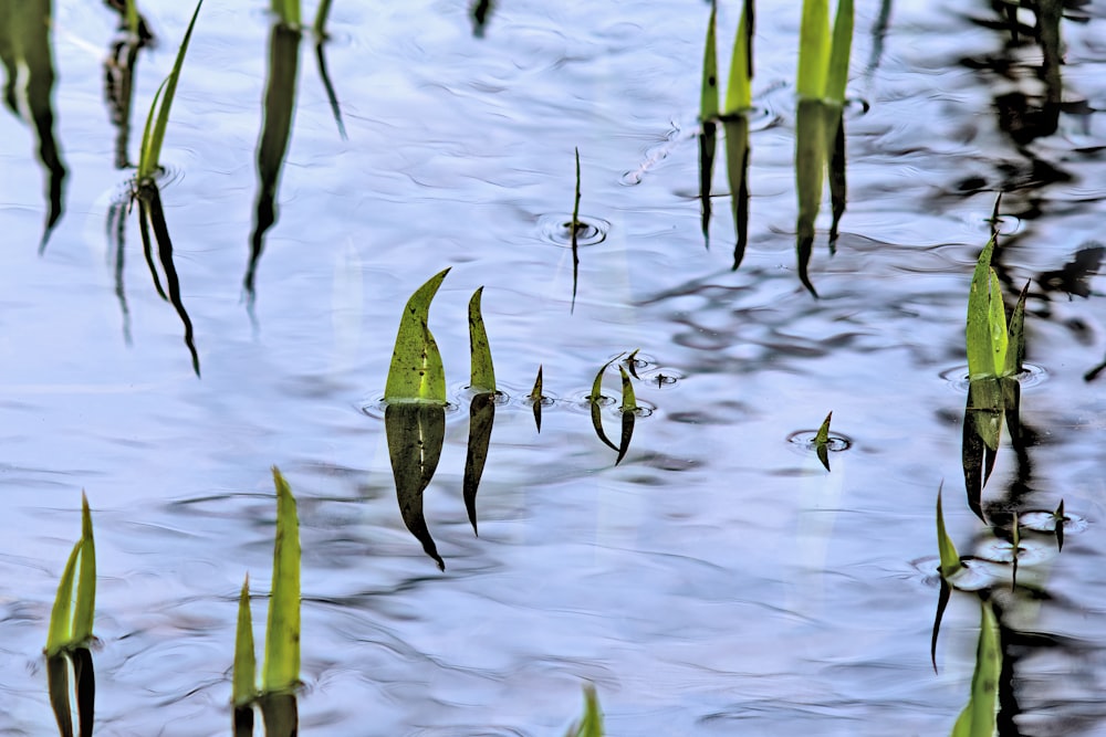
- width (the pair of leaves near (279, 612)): 0.04 metres.
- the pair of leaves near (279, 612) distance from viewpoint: 1.40 metres.
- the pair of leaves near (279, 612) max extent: 0.16 metres.
